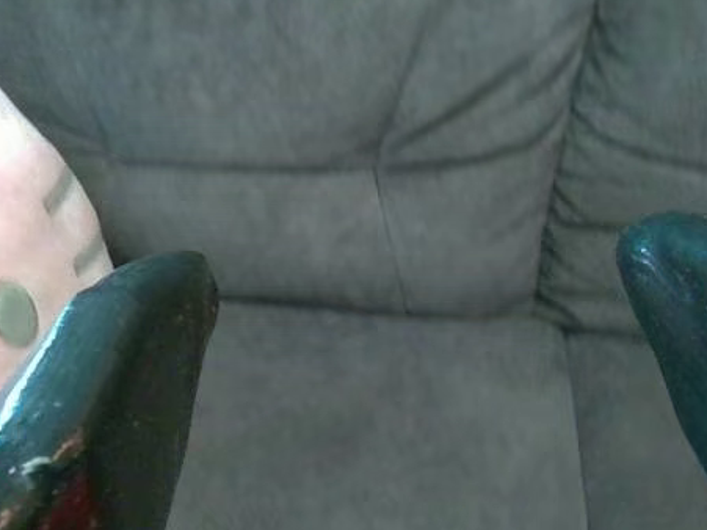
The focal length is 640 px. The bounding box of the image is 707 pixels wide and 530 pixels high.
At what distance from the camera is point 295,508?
0.385 meters

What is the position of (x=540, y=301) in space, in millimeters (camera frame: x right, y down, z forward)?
(153, 30, 529)

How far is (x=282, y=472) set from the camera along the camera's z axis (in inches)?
15.91

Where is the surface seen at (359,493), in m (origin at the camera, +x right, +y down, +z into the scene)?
(0.003, 0.142, 0.394)

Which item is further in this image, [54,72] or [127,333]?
[54,72]

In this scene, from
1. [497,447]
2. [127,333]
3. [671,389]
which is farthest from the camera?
[497,447]

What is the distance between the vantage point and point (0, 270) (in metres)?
0.346

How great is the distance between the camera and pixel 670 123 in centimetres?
44.3

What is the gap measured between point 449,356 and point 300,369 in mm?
116

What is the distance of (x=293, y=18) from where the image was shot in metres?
0.448

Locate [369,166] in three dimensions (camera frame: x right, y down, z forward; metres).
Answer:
(0.011, -0.075, 0.484)

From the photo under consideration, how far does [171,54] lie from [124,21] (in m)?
0.043

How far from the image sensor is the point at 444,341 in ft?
1.656

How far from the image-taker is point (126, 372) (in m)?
0.063

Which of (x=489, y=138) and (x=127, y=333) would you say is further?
(x=489, y=138)

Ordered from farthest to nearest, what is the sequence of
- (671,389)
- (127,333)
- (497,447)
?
1. (497,447)
2. (671,389)
3. (127,333)

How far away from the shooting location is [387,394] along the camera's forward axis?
458 millimetres

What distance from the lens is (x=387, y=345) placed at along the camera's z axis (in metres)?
0.500

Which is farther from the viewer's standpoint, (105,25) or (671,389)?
(105,25)

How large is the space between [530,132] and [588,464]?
23.6cm

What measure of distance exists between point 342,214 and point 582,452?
0.796ft

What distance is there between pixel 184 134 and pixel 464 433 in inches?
11.97

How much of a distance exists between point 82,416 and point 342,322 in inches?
18.31
